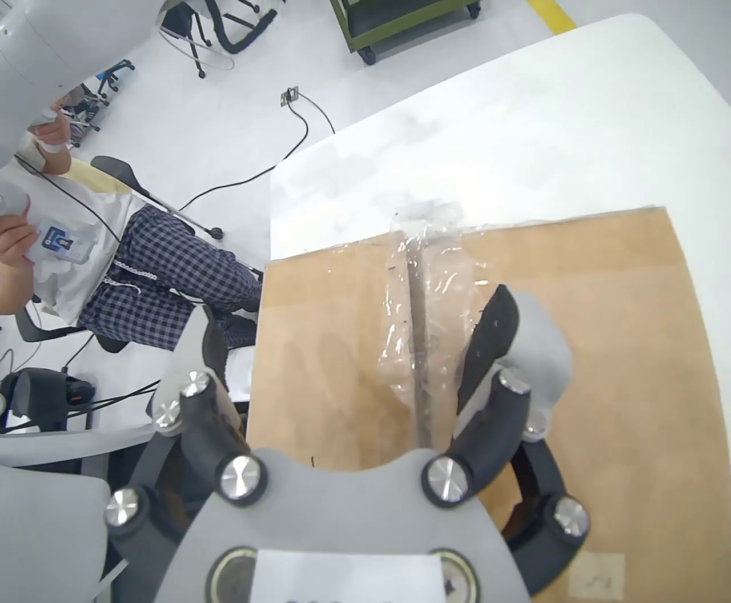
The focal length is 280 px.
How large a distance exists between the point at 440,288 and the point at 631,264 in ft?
0.291

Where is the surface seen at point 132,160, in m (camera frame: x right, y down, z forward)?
(-1.724, -1.028, 2.029)

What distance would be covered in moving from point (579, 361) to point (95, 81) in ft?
15.025

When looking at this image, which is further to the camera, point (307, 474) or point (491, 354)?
point (491, 354)

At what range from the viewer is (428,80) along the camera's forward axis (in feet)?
3.923

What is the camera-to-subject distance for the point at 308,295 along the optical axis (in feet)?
0.627

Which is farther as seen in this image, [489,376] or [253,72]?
[253,72]

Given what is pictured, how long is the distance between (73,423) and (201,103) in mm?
2192

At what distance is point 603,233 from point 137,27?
0.364 meters

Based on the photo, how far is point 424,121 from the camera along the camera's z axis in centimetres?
38.6

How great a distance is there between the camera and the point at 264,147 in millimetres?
1497

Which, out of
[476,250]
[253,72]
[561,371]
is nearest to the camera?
[561,371]

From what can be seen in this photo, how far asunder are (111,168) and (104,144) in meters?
2.462

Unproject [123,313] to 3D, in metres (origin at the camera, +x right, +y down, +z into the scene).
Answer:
(-0.599, 0.054, 0.688)

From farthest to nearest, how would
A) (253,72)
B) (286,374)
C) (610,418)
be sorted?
(253,72) > (286,374) > (610,418)

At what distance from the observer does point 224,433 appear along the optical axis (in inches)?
2.69

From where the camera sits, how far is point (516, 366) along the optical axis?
2.97 inches

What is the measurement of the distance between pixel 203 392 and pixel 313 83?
6.195 feet

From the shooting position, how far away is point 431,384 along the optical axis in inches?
5.49

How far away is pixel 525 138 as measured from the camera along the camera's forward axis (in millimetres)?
315

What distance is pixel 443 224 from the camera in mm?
159

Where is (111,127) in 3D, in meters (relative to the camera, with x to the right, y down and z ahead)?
(-2.288, -1.565, 2.408)

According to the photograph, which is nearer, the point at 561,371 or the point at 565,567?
the point at 565,567
